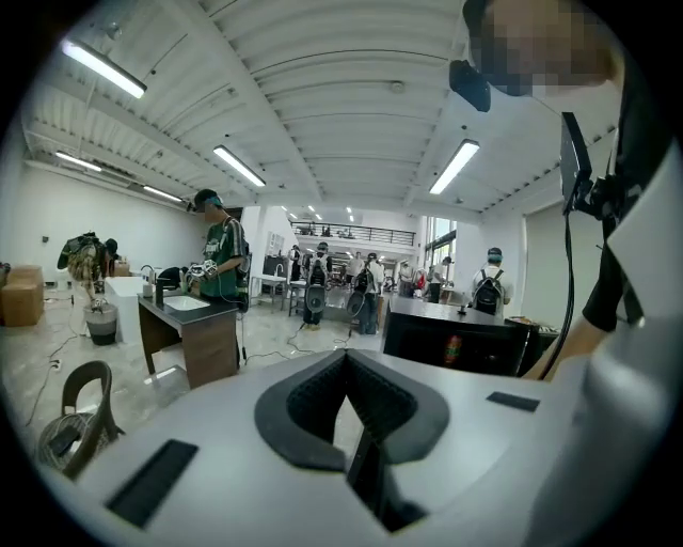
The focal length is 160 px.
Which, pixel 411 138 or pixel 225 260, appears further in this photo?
pixel 411 138

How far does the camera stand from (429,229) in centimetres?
405.7

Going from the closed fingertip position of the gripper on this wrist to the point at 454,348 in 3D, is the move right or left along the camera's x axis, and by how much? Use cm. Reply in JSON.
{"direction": "right", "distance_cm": 35.8}

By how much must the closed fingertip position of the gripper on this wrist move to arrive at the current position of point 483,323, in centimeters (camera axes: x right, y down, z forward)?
(34.0, 6.9, 19.8)

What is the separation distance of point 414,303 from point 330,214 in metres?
4.369

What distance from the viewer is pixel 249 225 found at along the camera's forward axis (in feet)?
12.226

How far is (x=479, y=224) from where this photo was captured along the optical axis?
2779mm

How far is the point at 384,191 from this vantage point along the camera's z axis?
9.558ft

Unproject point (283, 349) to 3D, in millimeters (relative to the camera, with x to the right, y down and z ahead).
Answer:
(-751, 996, 1903)

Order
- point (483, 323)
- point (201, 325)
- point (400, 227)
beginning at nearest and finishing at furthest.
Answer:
1. point (483, 323)
2. point (201, 325)
3. point (400, 227)

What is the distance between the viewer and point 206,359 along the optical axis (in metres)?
0.780

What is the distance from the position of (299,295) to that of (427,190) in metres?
3.366

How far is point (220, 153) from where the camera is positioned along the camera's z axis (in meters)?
1.535

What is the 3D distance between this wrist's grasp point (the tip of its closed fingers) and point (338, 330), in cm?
295.7

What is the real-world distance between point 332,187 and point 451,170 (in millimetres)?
2217

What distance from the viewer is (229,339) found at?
1.002 meters

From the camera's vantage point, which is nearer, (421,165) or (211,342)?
(211,342)

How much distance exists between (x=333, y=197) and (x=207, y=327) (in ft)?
10.905

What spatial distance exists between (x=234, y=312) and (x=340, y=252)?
12.233 ft

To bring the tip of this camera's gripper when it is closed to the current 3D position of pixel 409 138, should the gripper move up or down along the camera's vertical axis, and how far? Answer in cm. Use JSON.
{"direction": "up", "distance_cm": 166.7}

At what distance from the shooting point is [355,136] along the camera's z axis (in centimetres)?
163.5

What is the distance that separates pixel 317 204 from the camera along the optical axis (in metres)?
3.384

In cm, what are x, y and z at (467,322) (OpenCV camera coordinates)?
(29.9, 11.6, 31.5)

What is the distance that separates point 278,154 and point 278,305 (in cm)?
315.5

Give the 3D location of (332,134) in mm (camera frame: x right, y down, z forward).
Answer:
(-112, -1733, 1638)

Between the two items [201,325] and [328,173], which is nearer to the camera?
[201,325]

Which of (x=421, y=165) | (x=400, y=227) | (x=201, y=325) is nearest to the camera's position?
(x=201, y=325)
